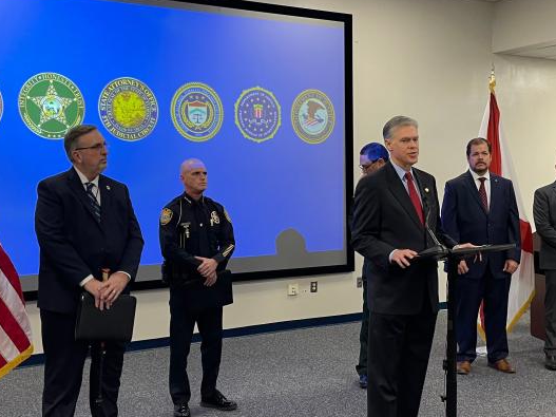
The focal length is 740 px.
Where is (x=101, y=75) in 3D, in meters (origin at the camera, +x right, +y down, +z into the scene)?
(-1.34, -1.01, 5.73)

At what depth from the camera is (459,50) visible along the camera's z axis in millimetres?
7594

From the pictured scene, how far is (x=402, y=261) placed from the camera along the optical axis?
299 centimetres

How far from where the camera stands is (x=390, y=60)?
714 centimetres

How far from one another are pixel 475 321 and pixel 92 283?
2.91 meters

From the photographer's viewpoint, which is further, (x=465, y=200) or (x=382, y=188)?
(x=465, y=200)

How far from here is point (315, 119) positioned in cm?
668

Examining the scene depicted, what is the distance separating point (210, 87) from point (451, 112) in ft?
8.93

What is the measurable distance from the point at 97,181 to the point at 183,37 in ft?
8.98

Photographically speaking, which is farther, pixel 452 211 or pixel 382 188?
pixel 452 211

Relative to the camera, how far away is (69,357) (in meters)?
3.53

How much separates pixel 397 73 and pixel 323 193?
147cm

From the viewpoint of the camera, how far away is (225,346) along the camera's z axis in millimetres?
5937

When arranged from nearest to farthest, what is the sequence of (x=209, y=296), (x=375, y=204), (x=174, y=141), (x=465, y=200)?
(x=375, y=204), (x=209, y=296), (x=465, y=200), (x=174, y=141)

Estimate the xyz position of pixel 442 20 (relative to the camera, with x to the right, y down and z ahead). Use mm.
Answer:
(1670, -1900, 7467)

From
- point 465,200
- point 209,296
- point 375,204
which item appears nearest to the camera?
point 375,204

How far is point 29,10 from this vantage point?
17.9 feet

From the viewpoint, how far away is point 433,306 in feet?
10.9

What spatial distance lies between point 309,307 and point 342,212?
926mm

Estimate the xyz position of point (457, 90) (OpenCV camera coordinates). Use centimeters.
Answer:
(186, -122, 760)

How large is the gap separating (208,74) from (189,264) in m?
2.51

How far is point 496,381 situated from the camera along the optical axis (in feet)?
15.8
